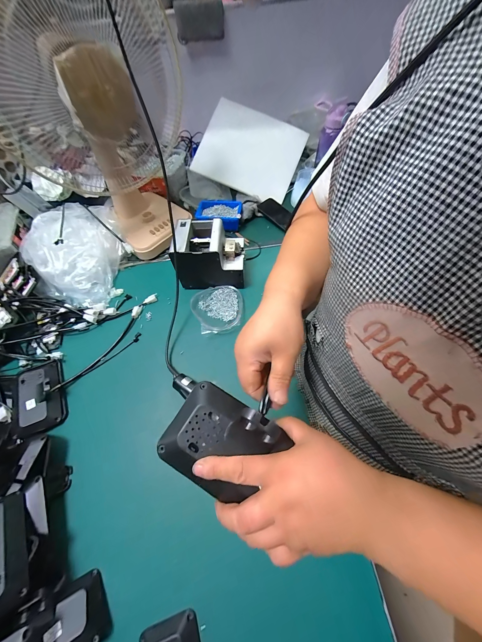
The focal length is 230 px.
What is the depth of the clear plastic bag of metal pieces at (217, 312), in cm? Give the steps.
Endpoints: (190, 309), (243, 309)
Actual size ≈ 14.3 cm
Apparent size = 243 - 190 = 53 px
Distance from the camera = focal length · actual size / apparent size = 230 · 14.3 / 53 = 62.1 cm
